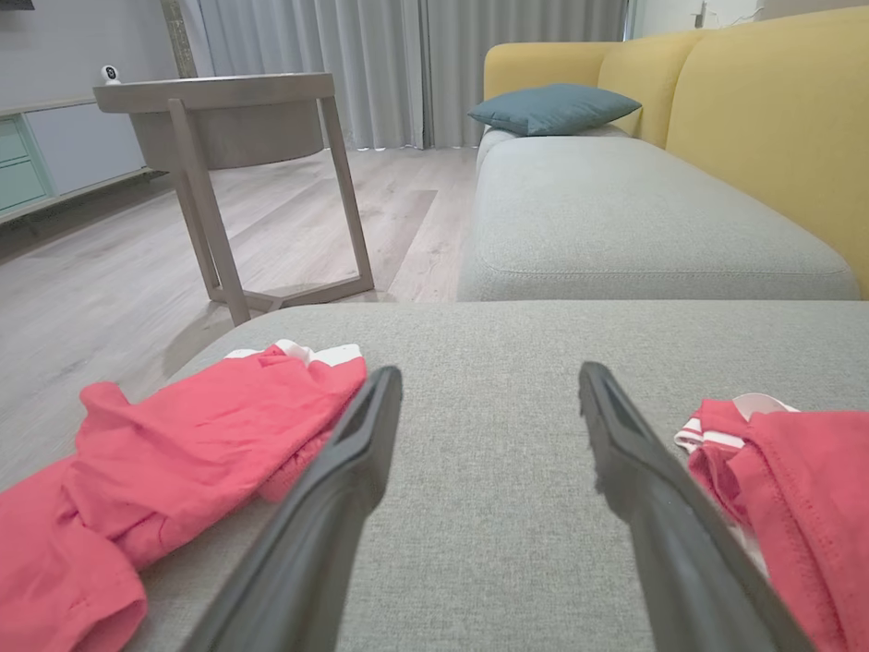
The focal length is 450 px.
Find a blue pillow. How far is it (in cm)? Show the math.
Location: (559, 108)
Opposite edges: (473, 109), (635, 109)
Span in pixels = 635 - 473 = 162 px
True span ≈ 61.8 cm
Depth = focal length · true span / span in pixels = 450 · 61.8 / 162 = 171.7 cm
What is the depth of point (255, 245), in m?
1.693
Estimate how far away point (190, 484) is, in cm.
21.5
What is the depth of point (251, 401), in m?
0.270
